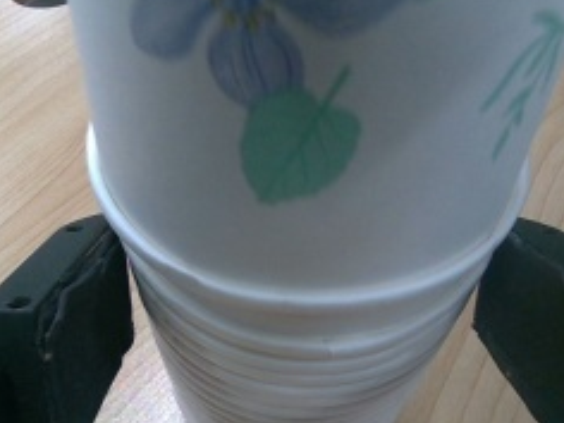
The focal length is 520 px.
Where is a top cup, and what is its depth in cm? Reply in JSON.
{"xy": [319, 99], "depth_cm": 4.8}
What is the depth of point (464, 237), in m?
0.07
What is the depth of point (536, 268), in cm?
8.3
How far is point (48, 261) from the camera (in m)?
0.08
